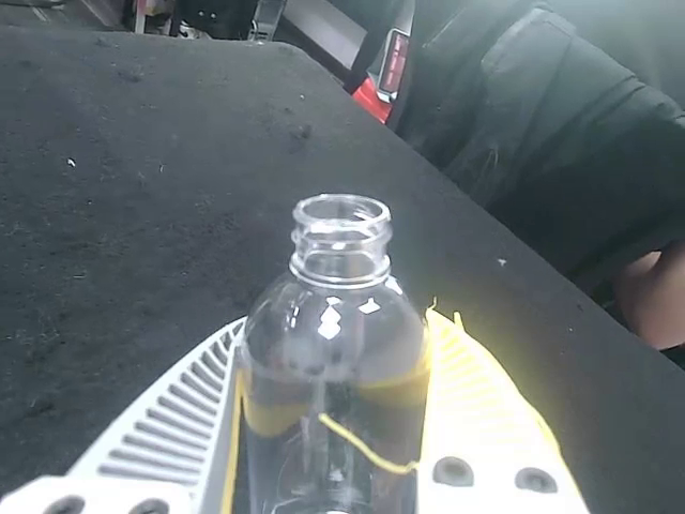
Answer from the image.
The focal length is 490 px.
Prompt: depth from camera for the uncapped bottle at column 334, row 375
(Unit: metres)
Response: 0.100

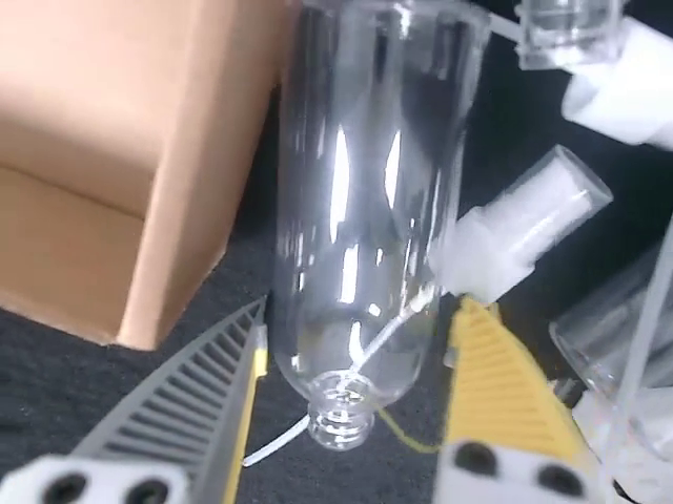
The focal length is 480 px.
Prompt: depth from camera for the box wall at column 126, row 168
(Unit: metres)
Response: 0.152

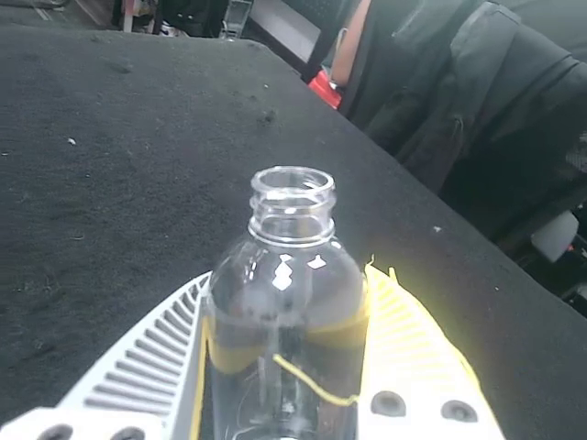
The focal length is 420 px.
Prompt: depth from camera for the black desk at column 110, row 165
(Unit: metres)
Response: 0.289

